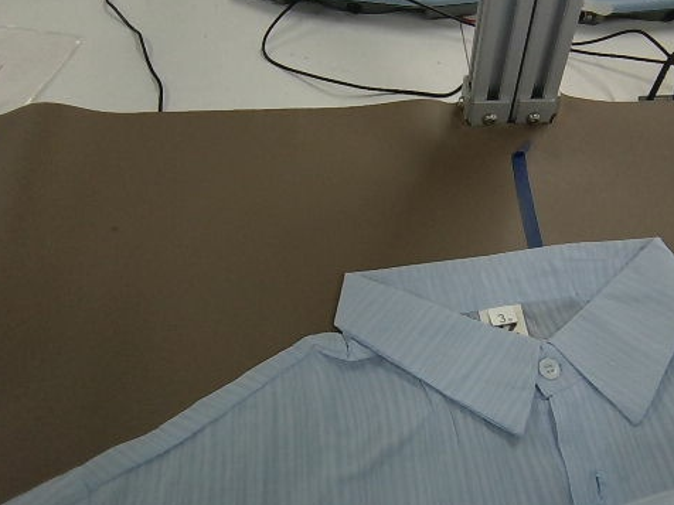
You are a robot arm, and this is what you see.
Point 207,222 is how far from the camera? Write numbers in words.
Forty-five centimetres
Point 575,392 is how far from the camera? Write numbers in words.
Thirty-five centimetres
Point 19,153 is how far from the camera? Write numbers in words.
Forty-nine centimetres
Point 292,266 is how far from the camera? Write numbers in words.
Forty-two centimetres
